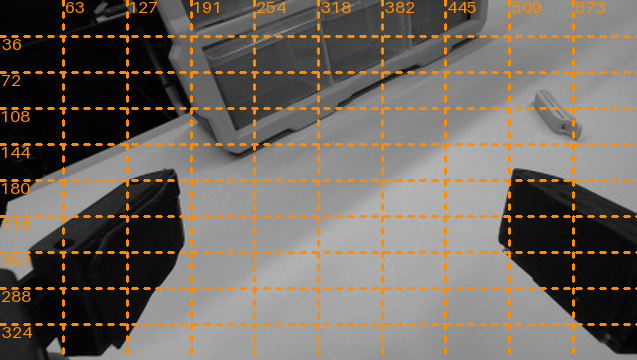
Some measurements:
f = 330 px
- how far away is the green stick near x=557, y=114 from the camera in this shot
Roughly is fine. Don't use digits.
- ten inches
